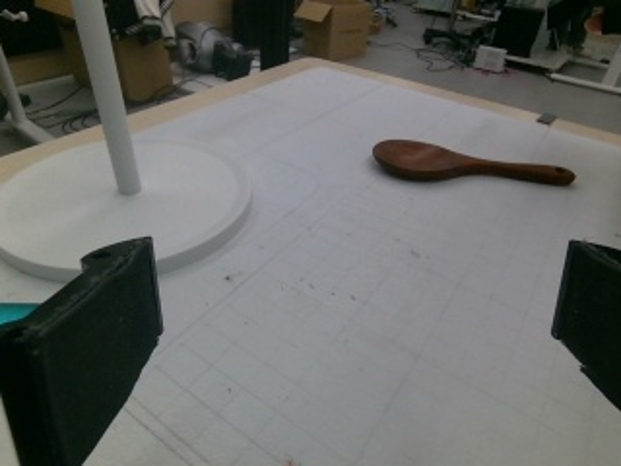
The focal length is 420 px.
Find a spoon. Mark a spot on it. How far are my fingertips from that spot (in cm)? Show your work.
Where the fingertips would meet: at (350, 260), depth ≈ 11.4 cm
Spoon: at (466, 164), depth ≈ 44.1 cm
Ahead = object depth − fingertip depth = 44.1 − 11.4 = 32.7 cm
Right of the fingertips ≈ 15.0 cm
Down from the fingertips ≈ -8.0 cm
Distance = √(ahead² + right² + down²) = √(32.7² + 15.0² + (-8.0)²) = 36.9 cm
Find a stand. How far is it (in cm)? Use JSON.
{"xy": [123, 199], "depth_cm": 35.2}
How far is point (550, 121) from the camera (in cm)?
62.5
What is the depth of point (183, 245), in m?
0.31
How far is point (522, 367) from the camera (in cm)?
25.6
